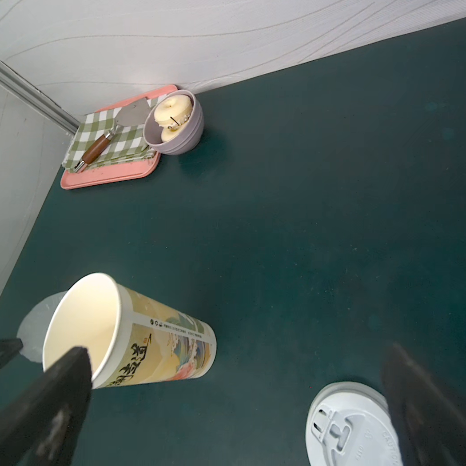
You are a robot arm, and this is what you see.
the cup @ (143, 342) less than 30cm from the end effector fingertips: Yes
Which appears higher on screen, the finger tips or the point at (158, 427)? The finger tips
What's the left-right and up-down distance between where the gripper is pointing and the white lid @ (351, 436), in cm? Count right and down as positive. (11.0, 20.7)
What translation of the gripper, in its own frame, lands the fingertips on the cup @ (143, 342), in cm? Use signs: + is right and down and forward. (-7.2, 13.0, 11.4)
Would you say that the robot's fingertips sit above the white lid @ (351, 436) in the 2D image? Yes
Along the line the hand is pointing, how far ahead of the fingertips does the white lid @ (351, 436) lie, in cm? 8.7
